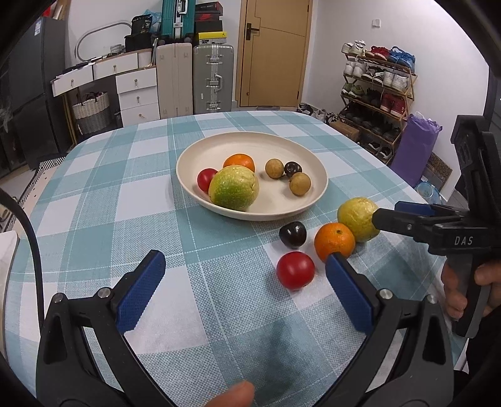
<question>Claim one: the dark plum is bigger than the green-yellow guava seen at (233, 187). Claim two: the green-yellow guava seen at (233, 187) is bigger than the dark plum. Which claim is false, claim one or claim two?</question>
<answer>claim one</answer>
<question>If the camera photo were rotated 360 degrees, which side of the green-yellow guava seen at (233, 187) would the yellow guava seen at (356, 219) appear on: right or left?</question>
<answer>right</answer>
